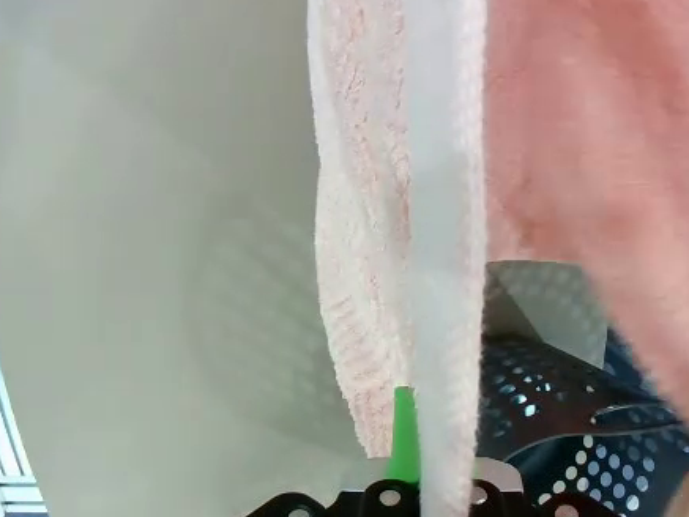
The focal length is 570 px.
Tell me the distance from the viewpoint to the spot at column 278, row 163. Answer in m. 0.456 metres
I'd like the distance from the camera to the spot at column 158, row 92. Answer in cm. 42.6 centimetres
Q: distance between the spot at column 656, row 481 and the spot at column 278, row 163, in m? 0.432 metres
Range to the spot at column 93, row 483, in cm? 49.4 centimetres
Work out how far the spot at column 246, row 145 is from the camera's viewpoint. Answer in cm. 44.8 centimetres
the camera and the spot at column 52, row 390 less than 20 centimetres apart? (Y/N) N
